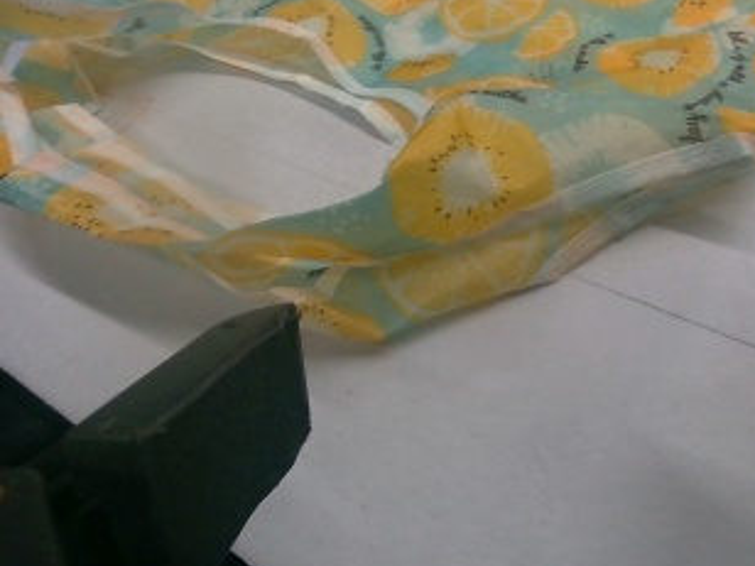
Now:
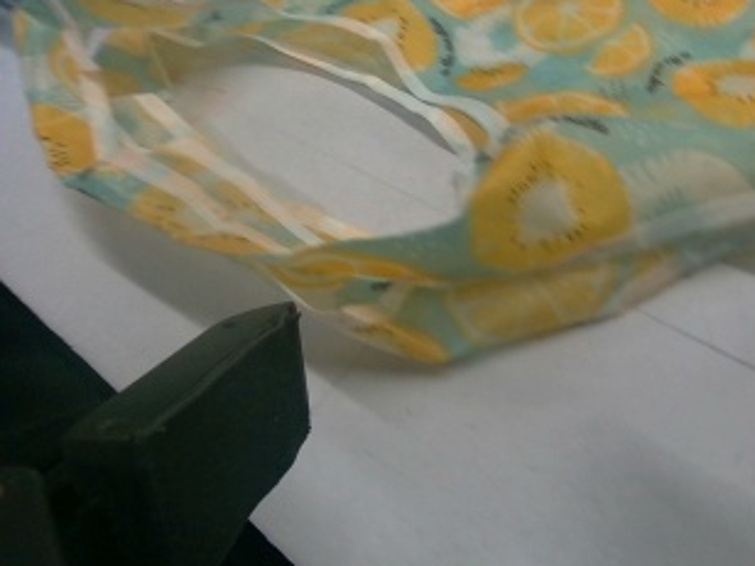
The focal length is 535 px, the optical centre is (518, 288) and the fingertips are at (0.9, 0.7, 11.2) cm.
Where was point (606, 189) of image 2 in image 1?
[529, 156]
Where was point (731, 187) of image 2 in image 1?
[650, 146]
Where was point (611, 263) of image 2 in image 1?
[541, 229]
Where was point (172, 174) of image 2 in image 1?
[92, 174]
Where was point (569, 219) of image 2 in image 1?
[492, 185]
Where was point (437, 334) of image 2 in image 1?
[373, 313]
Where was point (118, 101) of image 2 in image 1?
[39, 113]
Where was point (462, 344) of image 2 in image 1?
[398, 320]
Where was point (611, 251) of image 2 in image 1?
[539, 216]
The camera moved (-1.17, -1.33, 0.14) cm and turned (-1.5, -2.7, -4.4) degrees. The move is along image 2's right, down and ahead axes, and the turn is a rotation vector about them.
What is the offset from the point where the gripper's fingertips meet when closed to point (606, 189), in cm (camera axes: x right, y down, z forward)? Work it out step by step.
In image 1: (529, 156)
Lens distortion: small
Corrected for the turn = (529, 156) rotated by (1.5, 2.7, 4.4) degrees = (565, 143)
Shift in y = 143 - 189 = -46 px
Pixels from centre = 143 - 288 = -145 px
Depth = (focal length * move down - pixels from centre * move ahead) / shift = (535 * (-1.33) - (-145) * 0.14) / (-46) = (-711.55 - (-20.3)) / (-46) = -691.25 / (-46) = 15.0 cm
Right of the camera = (x - centre x) * depth / focal length = (606 - 518) * 15.0 / 535 = 2.5 cm
Down from the camera = (y - centre y) * depth / focal length = (189 - 288) * 15.0 / 535 = -2.8 cm
From the fingertips = (right, down, depth) - fingertips = (2.5, -2.8, 15.0) - (0.9, 0.7, 11.2) = (1.6, -3.5, 3.8) cm
Between the fingers? no
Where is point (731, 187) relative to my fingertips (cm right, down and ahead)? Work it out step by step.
In image 1: (650, 146)
Lens distortion: small
Corrected for the turn = (650, 146) rotated by (1.5, 2.7, 4.4) degrees = (689, 141)
Shift in y = 141 - 187 = -46 px
Pixels from centre = 141 - 288 = -147 px
Depth = (focal length * move down - pixels from centre * move ahead) / shift = (535 * (-1.33) - (-147) * 0.14) / (-46) = (-711.55 - (-20.58)) / (-46) = -690.97 / (-46) = 15.0 cm
Right of the camera = (x - centre x) * depth / focal length = (731 - 518) * 15.0 / 535 = 6.0 cm
Down from the camera = (y - centre y) * depth / focal length = (187 - 288) * 15.0 / 535 = -2.8 cm
From the fingertips = (right, down, depth) - fingertips = (6.0, -2.8, 15.0) - (0.9, 0.7, 11.2) = (5.1, -3.5, 3.8) cm
Between the fingers? no
